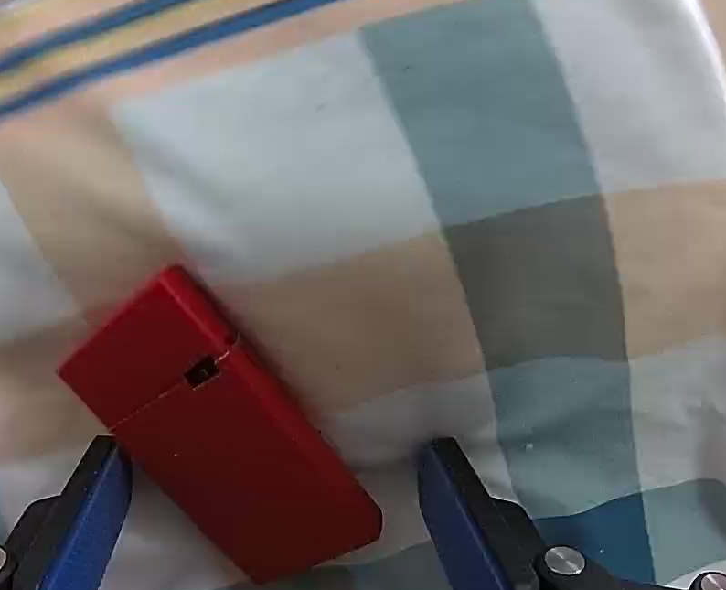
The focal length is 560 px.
The z-distance from the camera to pixel (318, 23) is 3.4 inches.
The camera is separated from pixel (596, 134) by 3.5 inches.
The depth at pixel (228, 179) is 3.6 inches.
Pixel (159, 528) appears at a camera distance of 4.6 inches.
